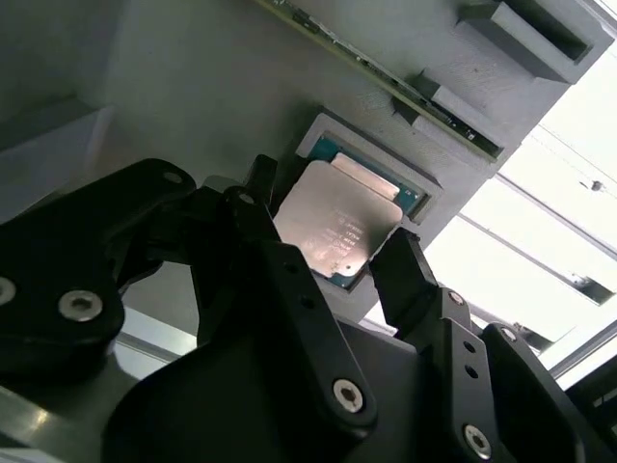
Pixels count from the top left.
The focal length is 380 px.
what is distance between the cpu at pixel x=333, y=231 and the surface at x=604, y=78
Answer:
11.9 centimetres
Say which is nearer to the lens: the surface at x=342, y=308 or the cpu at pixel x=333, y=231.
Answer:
The cpu at pixel x=333, y=231
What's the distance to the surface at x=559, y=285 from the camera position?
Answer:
19.0 centimetres
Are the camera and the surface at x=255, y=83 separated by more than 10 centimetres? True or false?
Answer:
True
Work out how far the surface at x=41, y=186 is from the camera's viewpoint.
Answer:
12.6 centimetres
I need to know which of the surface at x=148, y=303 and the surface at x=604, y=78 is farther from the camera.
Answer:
The surface at x=148, y=303
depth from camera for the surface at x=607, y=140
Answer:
15.5 centimetres
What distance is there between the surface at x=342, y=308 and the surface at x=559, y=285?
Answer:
11.0 centimetres
